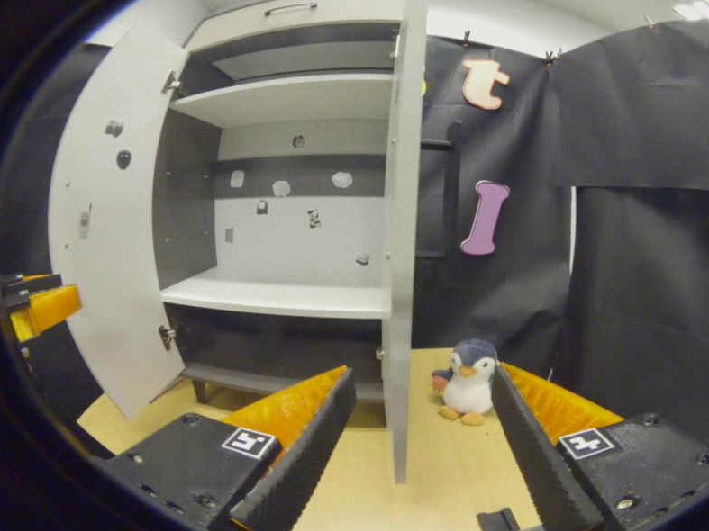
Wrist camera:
(1) How far is the penguin toy located at (467,382) from where the picture was taken? (Unit: m) Answer in JSON.
Solution: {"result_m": 0.538}
(2) 0.48 meters: is the surface at (475,54) farther than that from the camera? Answer in JSON.
Solution: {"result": true}
(3) Check if the surface at (550,287) is closer to camera than the surface at (477,455). Answer in JSON.
Solution: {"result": false}
(4) Range to the surface at (608,77)? (Unit: m) Answer in JSON.
Solution: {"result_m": 0.472}
(5) I wonder if the surface at (279,404) is further away from the camera than the surface at (618,131). Answer in JSON.
Solution: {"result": false}
